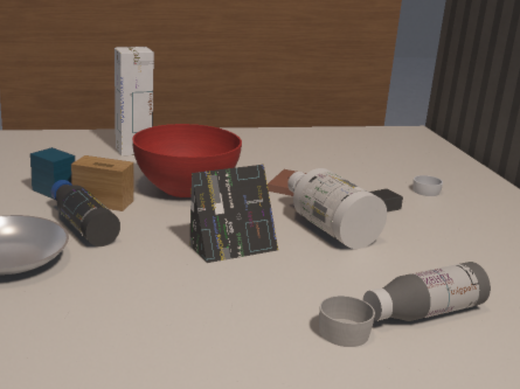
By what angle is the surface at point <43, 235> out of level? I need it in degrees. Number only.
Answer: 37
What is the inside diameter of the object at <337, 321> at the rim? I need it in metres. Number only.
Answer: 0.049
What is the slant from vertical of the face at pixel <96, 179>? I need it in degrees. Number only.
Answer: 0
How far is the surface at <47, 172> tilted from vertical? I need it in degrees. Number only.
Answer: 0
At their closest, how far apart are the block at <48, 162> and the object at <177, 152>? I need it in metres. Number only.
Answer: 0.079
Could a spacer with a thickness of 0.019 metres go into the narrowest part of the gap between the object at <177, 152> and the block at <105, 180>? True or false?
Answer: False.
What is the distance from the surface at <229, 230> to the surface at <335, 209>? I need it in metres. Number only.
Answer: 0.130
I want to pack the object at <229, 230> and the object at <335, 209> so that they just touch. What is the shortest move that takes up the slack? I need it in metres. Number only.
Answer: 0.060
